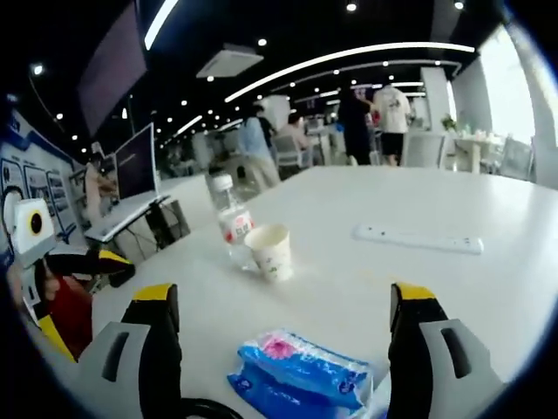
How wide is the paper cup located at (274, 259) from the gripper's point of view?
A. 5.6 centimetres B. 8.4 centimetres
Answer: A
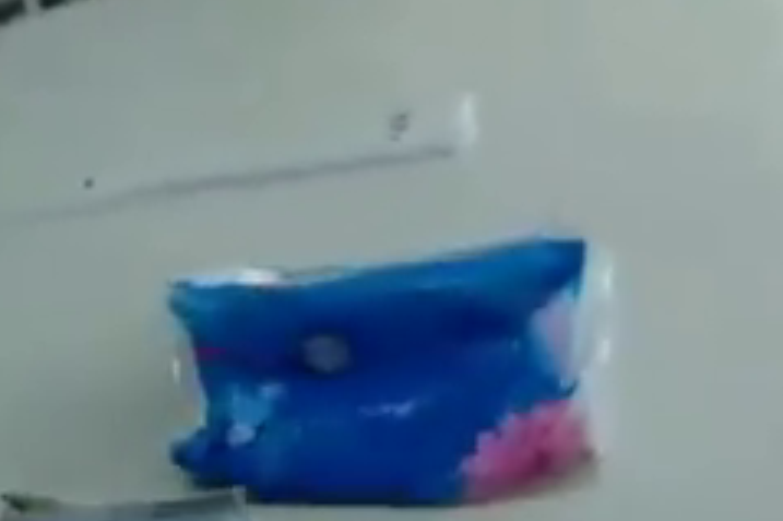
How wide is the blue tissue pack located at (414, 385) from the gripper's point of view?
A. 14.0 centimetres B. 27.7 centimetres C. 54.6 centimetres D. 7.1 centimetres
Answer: D
